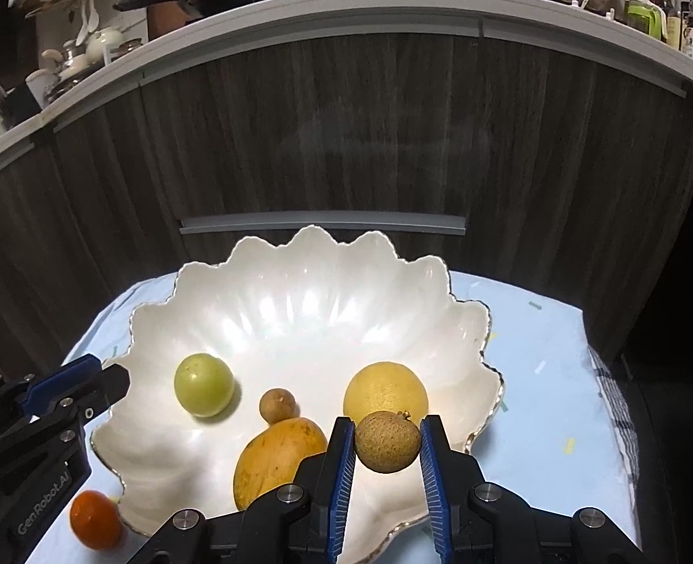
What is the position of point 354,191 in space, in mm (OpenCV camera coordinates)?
(12, -155, 584)

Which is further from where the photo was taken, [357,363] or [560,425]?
[357,363]

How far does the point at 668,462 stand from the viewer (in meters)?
0.346

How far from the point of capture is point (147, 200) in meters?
0.669

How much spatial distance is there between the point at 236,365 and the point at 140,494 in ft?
0.471

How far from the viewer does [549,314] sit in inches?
11.23

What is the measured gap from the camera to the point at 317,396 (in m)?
0.257

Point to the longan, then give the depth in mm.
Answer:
(387,442), 102 mm

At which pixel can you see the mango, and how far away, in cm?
(276, 463), 17.9 cm

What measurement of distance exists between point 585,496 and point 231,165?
2.201ft

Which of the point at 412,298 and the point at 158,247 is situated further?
the point at 158,247

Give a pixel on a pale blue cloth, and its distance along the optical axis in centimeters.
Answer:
(540, 375), 24.1 centimeters

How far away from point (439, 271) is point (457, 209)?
0.339 meters

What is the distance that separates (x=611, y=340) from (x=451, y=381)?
0.652 m

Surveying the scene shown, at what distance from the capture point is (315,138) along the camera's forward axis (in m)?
0.537

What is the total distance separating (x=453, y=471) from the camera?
0.249 feet

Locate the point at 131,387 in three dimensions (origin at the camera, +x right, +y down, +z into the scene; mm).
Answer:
(-171, 73, 226)

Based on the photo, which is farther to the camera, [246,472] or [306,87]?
[306,87]

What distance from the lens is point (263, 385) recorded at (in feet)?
0.876

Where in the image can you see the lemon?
(385, 395)

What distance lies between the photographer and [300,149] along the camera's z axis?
553mm
